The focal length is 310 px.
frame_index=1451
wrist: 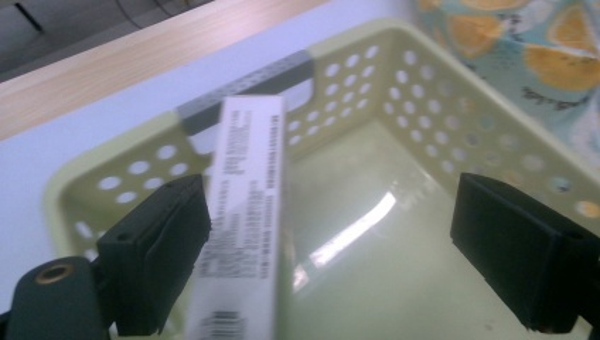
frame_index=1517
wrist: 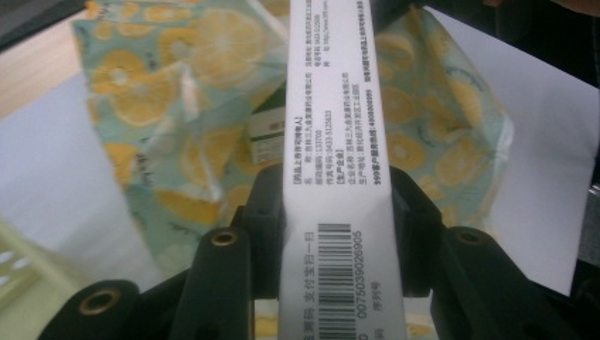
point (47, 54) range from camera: 34 cm
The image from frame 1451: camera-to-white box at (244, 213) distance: 11 cm
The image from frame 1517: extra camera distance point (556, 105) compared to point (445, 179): 9 cm
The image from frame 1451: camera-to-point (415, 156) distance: 23 cm
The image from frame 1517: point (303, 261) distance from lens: 7 cm
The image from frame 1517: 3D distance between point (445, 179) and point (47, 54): 44 cm
